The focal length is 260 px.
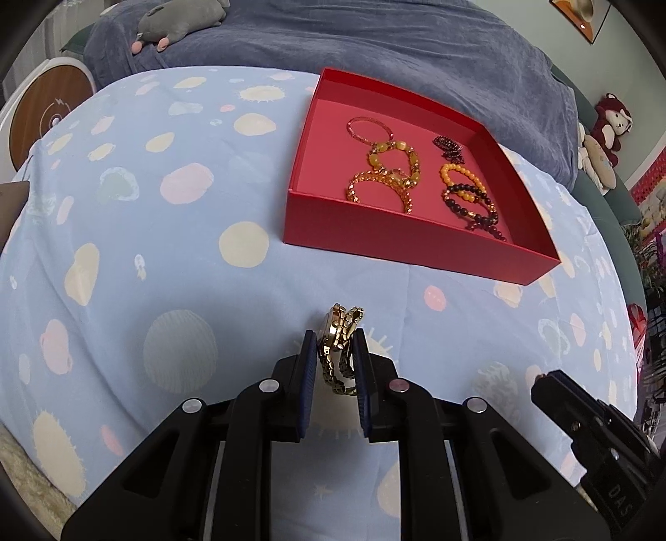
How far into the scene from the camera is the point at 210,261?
5.88 inches

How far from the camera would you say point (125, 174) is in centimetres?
16.4

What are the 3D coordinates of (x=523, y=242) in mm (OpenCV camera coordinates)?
(203, -30, 217)

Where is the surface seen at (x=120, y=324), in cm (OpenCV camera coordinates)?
(-13.1, 3.3, 11.4)

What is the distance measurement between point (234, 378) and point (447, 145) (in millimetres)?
341

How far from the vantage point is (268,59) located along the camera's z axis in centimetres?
57.8

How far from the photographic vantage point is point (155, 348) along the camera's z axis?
11.5cm

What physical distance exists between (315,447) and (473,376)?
0.387 ft

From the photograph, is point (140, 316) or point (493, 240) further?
point (493, 240)

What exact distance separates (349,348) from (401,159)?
0.22 meters

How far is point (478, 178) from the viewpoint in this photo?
28.0cm

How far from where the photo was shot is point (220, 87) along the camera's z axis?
26.7 cm

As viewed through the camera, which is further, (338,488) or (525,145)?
(525,145)

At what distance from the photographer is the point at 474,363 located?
15.6 cm

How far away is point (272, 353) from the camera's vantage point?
0.13 meters

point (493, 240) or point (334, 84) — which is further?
point (334, 84)

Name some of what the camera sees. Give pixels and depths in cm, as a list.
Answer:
- red box (400, 246): 16.3 cm
- spotted blue cloth (165, 250): 14.4 cm
- gold link watch (339, 346): 11.4 cm

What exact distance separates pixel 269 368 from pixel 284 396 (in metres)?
0.06
